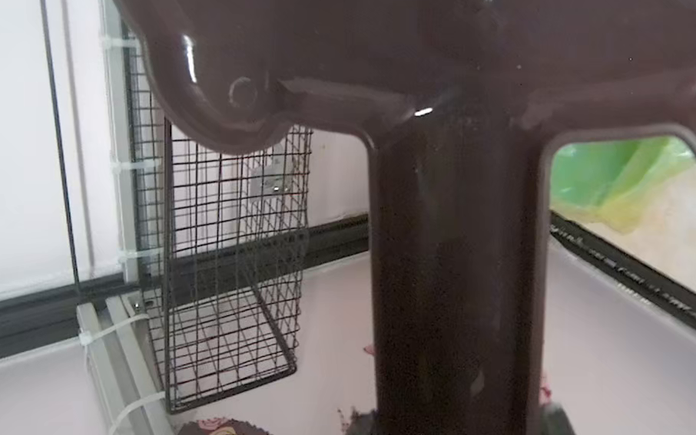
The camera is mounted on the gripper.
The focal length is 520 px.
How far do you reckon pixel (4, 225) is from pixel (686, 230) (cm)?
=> roughly 57.5 centimeters
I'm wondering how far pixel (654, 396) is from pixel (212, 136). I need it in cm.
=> roughly 48.5 centimeters
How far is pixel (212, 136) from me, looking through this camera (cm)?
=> roughly 9.3 centimeters
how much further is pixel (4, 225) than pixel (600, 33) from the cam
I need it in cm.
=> roughly 38.7 centimeters
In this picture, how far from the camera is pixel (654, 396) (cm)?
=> roughly 43.8 centimeters
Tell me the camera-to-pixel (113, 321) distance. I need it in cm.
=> roughly 46.3 centimeters
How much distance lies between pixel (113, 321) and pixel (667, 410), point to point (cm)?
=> roughly 46.8 centimeters
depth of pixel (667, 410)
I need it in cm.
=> roughly 42.5 centimeters
